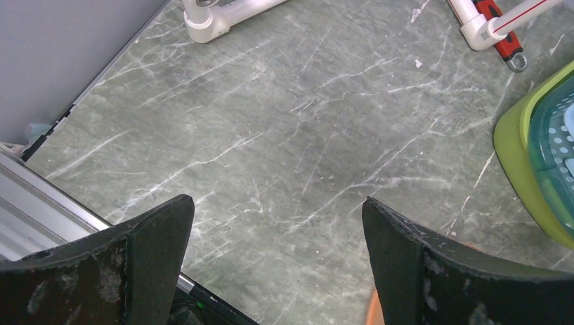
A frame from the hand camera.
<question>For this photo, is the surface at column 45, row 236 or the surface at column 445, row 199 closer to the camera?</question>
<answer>The surface at column 45, row 236</answer>
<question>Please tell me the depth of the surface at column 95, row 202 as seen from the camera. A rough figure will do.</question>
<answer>Roughly 37 cm</answer>
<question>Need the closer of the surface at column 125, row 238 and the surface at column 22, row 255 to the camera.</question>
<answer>The surface at column 125, row 238</answer>
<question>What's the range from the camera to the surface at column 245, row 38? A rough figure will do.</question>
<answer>Roughly 41 cm</answer>
